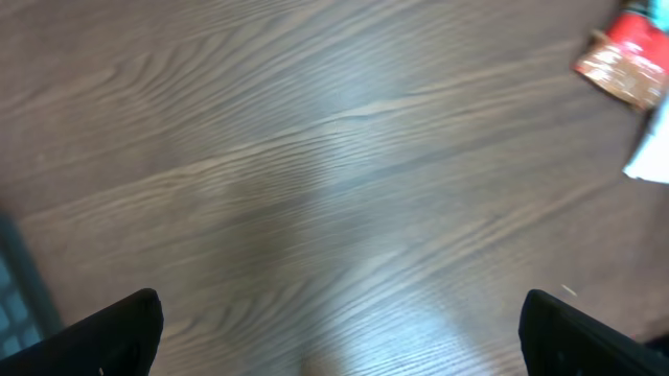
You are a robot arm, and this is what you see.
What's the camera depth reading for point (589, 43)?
about 37.8 centimeters
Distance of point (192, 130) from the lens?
about 36.2 centimeters
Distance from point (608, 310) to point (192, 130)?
about 52.2 centimeters
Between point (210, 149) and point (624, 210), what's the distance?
about 47.8 centimeters
